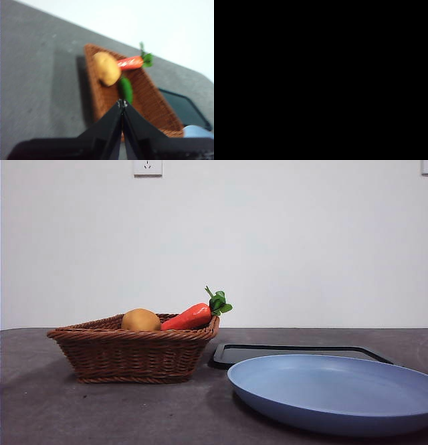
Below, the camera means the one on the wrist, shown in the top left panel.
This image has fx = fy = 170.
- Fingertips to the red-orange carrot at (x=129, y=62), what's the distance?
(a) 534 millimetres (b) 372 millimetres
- b
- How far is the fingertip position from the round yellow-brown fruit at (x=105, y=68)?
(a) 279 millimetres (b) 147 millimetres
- a
